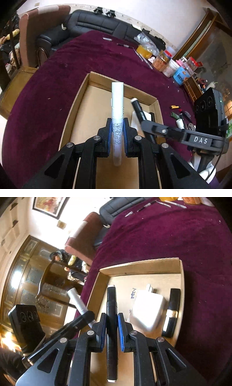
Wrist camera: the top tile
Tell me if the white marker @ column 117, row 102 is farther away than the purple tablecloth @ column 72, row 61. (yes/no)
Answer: no
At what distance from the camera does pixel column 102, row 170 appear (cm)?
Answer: 12 centimeters
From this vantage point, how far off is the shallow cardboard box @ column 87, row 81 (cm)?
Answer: 19 centimeters
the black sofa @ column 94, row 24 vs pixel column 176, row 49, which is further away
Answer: pixel column 176, row 49
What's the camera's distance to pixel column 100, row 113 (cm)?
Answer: 18 centimeters
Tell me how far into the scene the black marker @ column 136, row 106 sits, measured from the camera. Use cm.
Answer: 15 centimeters
